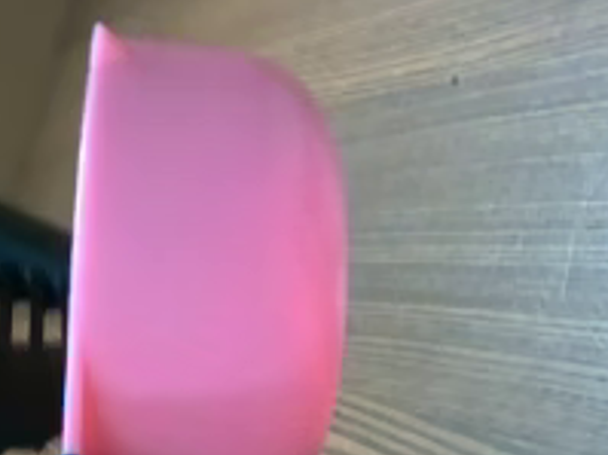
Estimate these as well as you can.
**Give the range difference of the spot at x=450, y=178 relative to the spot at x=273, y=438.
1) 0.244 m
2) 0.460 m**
1

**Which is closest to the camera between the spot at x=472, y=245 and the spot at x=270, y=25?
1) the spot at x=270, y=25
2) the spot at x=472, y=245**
2

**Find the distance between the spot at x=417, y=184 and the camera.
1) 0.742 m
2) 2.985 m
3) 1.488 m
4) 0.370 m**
4

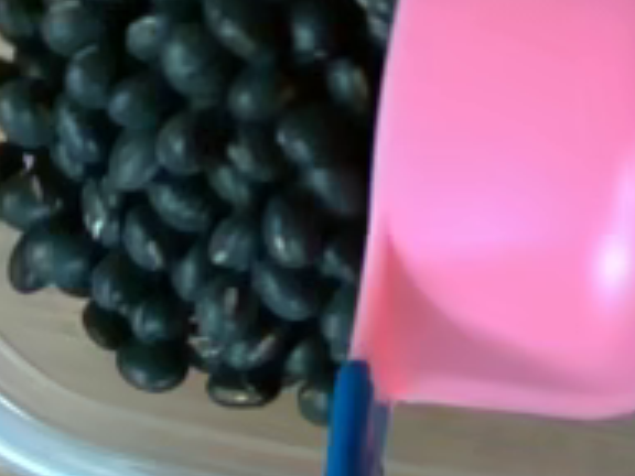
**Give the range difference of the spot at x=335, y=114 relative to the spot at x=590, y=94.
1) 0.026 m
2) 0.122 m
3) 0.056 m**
1

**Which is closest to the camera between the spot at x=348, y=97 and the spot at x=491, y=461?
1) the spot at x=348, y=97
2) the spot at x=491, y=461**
1

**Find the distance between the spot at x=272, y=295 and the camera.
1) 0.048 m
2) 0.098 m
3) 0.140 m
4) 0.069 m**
3

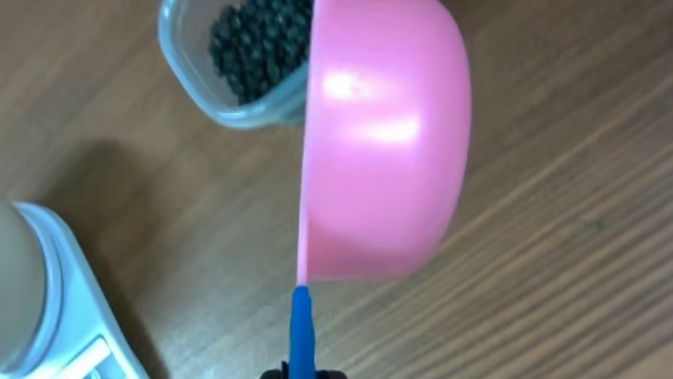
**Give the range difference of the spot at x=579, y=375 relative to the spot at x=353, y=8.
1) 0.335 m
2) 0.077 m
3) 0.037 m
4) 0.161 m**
4

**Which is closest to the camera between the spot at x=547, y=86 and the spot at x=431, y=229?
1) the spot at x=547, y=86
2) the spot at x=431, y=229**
2

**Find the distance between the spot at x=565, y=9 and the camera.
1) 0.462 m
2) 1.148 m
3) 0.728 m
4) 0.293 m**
4

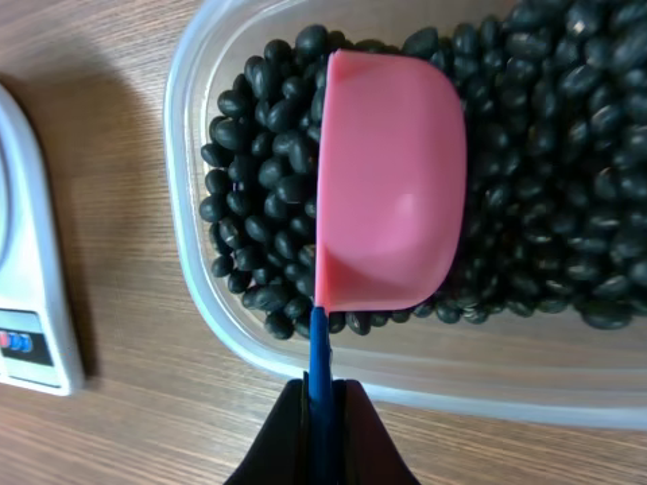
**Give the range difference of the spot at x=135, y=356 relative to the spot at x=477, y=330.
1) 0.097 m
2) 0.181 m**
1

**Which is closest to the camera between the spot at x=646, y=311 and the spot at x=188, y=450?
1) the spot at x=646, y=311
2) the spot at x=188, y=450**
1

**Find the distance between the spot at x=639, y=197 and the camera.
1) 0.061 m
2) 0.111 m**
2

